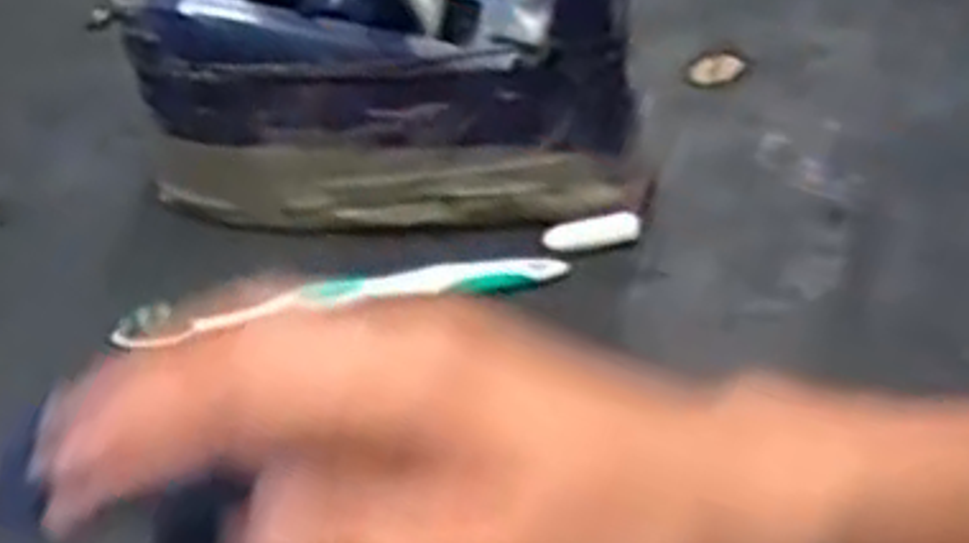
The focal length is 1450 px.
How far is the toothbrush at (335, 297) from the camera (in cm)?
58.3
